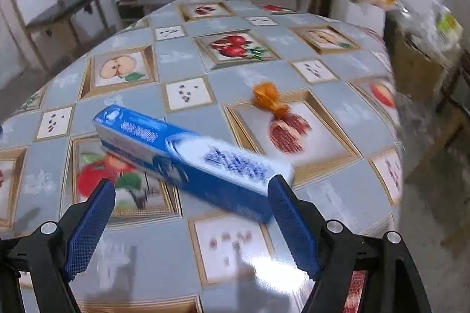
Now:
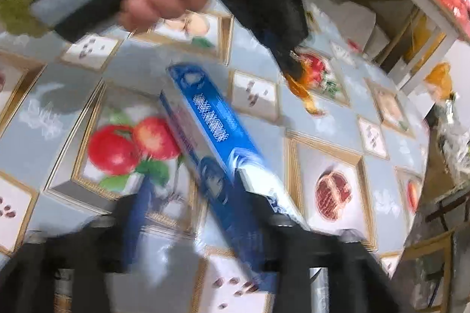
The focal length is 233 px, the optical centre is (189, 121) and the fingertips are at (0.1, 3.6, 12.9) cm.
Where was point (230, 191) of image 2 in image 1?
[185, 169]
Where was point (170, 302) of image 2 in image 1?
[179, 274]
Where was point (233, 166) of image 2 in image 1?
[173, 150]
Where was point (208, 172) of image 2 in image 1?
[162, 167]
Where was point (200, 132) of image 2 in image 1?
[137, 144]
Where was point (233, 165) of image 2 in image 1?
[172, 149]
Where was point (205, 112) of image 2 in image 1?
[133, 129]
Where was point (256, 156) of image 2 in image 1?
[186, 134]
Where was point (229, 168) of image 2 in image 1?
[171, 153]
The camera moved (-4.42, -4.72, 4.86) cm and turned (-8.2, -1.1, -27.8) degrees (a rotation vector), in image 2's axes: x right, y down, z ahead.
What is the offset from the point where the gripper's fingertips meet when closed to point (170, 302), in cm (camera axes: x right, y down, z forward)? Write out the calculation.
Match in image 1: (179, 274)
Lens distortion: too large to triangulate
Depth by eye ≈ 13.4 cm
Right of the camera ≈ -1.4 cm
Down from the camera ≈ 13.5 cm
From the fingertips = (right, down, depth) − fingertips = (-1.4, 13.5, 13.4) − (0.1, 3.6, 12.9) = (-1.5, 9.9, 0.5) cm
Is that point where the fingertips would close? no
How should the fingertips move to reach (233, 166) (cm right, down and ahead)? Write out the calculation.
Match in image 1: (173, 150)
Lens distortion: small
Corrected for the turn = (173, 150) rotated by (8.2, 1.1, 27.8) degrees = (174, 108)
Parallax in x = 174 − 233 = -59 px
Pixels from centre = 174 − 189 = -15 px
Depth = (focal length × move right − pixels from centre × move ahead) ÷ parallax = (233 × (-4.42) − (-15) × 4.86) ÷ (-59) = (-1029.86 − (-72.9)) ÷ (-59) = -956.96 ÷ (-59) = 16.2 cm
Right of the camera ≈ 3.2 cm
Down from the camera ≈ 3.2 cm
From the fingertips = (right, down, depth) − fingertips = (3.2, 3.2, 16.2) − (0.1, 3.6, 12.9) = (3.1, -0.4, 3.3) cm
Is that point where the fingertips would close? no
